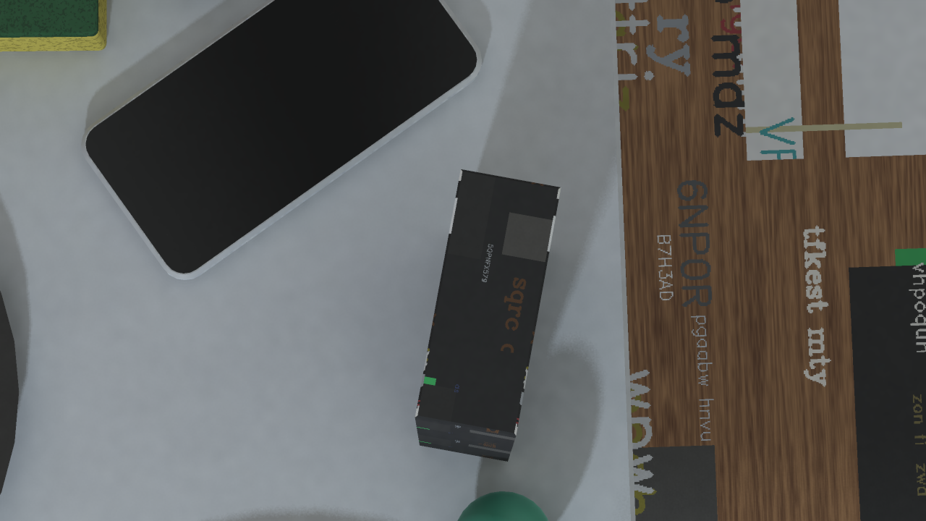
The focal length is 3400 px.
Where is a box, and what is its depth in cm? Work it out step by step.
Position in the image: (485, 315)
Endpoints: (435, 306), (535, 324)
Span in pixels = √((535 - 435)² + (324 - 306)²) = 102 px
Real span ≈ 3.6 cm
Distance = focal length × real span / span in pixels = 3400 × 3.6 / 102 = 120.0 cm
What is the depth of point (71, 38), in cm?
136.3
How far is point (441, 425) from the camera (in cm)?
121.6
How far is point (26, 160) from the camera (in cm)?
138.8
